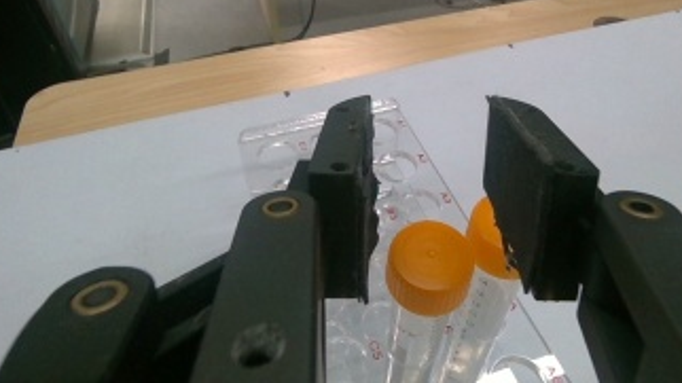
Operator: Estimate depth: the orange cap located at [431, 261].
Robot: Around 4.3in.
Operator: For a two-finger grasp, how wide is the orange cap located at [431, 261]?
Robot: Around 0.8in.
